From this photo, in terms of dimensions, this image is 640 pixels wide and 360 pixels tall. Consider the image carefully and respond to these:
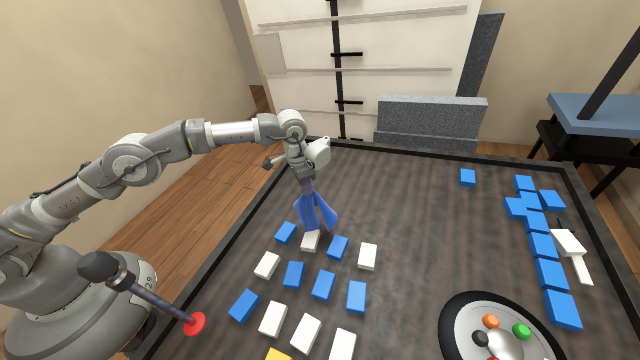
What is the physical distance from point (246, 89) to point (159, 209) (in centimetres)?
186.8

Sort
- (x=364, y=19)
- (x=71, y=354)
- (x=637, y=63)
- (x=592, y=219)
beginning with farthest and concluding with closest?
(x=637, y=63) > (x=364, y=19) > (x=592, y=219) > (x=71, y=354)

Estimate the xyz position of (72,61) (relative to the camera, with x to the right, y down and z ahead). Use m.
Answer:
(-1.673, -0.801, 1.543)

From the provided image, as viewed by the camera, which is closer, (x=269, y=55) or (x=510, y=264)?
(x=510, y=264)

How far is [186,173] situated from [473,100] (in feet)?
8.56

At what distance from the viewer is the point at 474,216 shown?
79.9 cm

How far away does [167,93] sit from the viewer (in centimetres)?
215.2

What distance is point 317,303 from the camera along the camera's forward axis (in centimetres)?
66.0

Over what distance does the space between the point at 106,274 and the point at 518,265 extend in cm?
97.9

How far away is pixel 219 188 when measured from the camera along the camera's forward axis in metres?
2.20

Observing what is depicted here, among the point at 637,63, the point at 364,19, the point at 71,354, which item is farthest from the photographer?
the point at 637,63

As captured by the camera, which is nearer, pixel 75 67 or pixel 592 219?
pixel 592 219

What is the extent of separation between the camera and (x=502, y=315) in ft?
1.85

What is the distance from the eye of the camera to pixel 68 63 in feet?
5.01

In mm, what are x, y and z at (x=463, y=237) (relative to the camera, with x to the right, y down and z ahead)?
(470, 188, 748)

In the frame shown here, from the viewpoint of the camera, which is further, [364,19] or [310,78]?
[310,78]

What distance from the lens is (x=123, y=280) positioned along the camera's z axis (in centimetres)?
41.0

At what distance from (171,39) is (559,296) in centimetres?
295.7

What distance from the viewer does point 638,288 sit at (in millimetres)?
561

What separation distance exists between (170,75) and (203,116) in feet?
1.64

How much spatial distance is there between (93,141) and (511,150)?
3439 mm

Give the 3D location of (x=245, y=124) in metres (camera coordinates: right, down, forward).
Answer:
(-0.167, -0.125, 0.512)

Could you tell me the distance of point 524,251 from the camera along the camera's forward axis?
2.264ft
